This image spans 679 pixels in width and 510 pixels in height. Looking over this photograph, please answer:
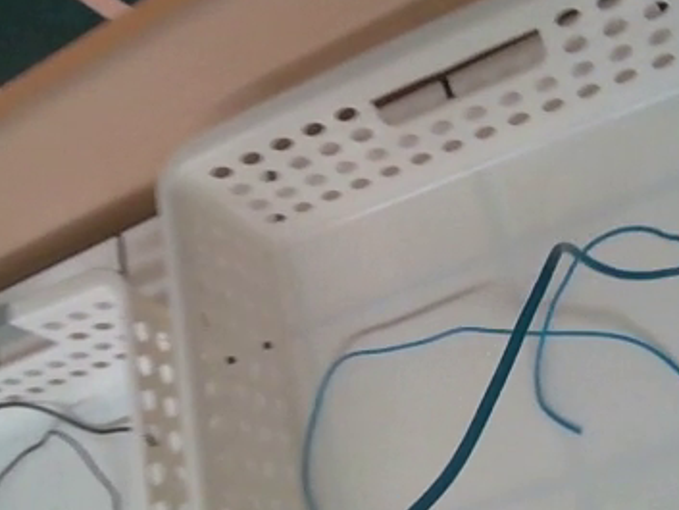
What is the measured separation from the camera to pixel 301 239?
0.37 metres

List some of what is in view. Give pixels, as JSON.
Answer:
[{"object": "blue cable", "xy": [493, 385]}]

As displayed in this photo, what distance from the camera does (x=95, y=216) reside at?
0.43 m

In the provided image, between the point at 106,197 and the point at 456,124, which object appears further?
the point at 106,197

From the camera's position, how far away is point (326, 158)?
0.32 meters

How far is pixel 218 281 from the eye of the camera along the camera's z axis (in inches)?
12.60

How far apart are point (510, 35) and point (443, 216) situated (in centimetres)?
8.9

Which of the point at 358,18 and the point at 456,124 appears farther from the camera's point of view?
the point at 358,18

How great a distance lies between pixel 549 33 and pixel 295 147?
10.7 cm

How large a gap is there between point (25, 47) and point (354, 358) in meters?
0.19

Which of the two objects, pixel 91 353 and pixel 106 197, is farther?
pixel 106 197

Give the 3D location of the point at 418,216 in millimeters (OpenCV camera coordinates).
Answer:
(36, -17, 348)

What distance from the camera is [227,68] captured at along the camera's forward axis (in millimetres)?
358

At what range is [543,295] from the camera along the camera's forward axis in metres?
0.31

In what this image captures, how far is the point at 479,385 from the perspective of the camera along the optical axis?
0.31 meters

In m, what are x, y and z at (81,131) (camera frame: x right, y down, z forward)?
(-0.125, -0.059, 0.373)

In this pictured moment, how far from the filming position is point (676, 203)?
303 millimetres

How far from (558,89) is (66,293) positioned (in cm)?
21.9
